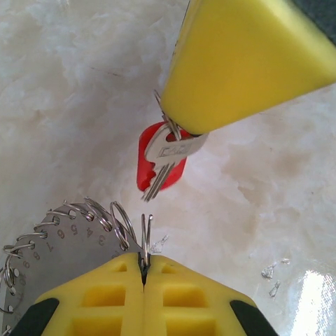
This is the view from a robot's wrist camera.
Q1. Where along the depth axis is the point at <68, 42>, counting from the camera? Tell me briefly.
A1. The z-distance from the camera to the point at <68, 42> is 27.9 cm.

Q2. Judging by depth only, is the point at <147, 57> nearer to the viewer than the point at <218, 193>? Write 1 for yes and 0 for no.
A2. 0

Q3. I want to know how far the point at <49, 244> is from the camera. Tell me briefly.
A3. In this image, the depth of the point at <49, 244> is roughly 11.5 cm.

